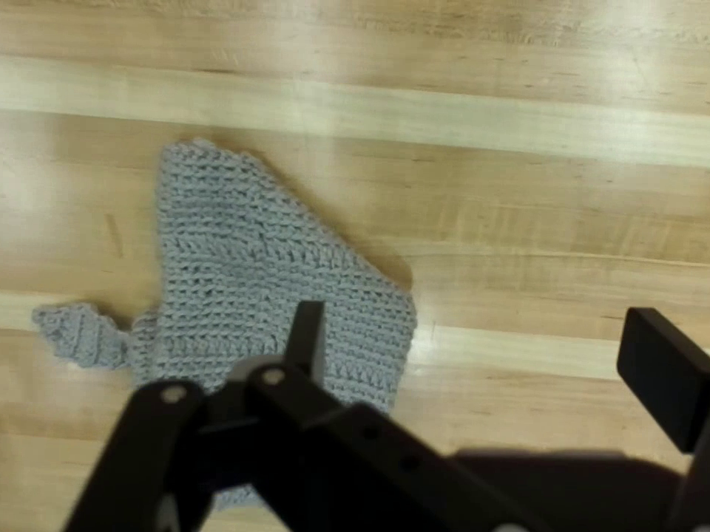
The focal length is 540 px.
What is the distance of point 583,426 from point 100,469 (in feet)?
1.086

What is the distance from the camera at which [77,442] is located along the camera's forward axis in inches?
14.46

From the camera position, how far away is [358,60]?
0.905 ft

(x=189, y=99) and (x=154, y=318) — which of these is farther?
(x=154, y=318)

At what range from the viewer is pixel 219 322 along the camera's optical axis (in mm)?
306

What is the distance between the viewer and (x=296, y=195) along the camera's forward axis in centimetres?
30.3

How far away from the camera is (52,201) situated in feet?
1.018

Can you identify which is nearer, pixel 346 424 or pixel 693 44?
pixel 346 424

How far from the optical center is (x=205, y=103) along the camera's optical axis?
288mm

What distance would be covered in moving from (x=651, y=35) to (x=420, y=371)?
0.737 feet

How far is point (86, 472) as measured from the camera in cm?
37.5

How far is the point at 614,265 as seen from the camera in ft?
1.011

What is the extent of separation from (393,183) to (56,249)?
19.8cm

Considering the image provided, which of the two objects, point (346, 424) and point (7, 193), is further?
point (7, 193)

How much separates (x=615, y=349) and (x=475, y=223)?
122mm

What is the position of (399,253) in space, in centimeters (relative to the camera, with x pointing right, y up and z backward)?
(2.6, 0.7, -31.2)

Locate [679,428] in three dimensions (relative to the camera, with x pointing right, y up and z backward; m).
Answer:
(0.079, -0.040, -0.129)
